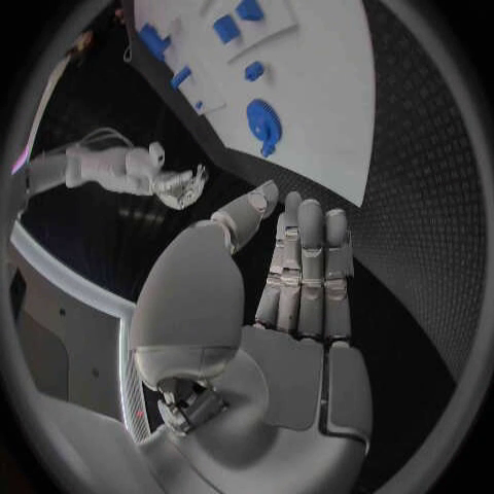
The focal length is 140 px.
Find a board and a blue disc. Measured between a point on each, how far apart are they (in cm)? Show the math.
Board: pixel (329, 114), depth ≈ 9.6 cm
Blue disc: pixel (263, 122), depth ≈ 15.8 cm
Offset across the image ≈ 6.6 cm
Depth offset = 15.8 − 9.6 = 6.2 cm
Distance = √(offset across the image² + depth offset²) = √(6.6² + 6.2²) = 9.1 cm
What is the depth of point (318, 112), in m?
0.103
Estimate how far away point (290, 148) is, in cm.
18.1
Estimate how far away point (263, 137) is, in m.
0.177
